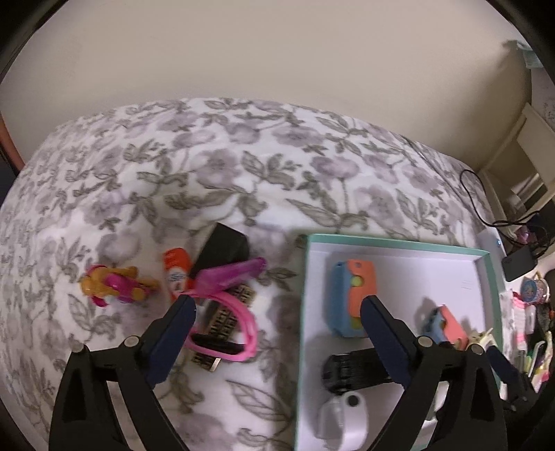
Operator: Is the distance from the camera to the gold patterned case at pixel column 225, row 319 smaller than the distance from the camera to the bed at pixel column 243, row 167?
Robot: Yes
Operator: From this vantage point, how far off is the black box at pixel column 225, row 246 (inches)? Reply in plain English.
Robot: The distance from the camera to the black box at pixel column 225, row 246 is 6.4 inches.
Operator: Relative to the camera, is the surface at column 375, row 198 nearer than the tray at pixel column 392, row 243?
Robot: No
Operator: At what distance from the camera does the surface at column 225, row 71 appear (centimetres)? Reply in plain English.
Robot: Relative to the camera, the surface at column 225, row 71 sits at a depth of 31.1 centimetres.
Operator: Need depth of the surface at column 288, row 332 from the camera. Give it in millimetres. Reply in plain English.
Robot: The camera sees the surface at column 288, row 332 at a depth of 172 millimetres.
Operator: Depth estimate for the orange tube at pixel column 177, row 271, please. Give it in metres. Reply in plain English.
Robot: Measured from the camera, the orange tube at pixel column 177, row 271 is 0.168 metres away.
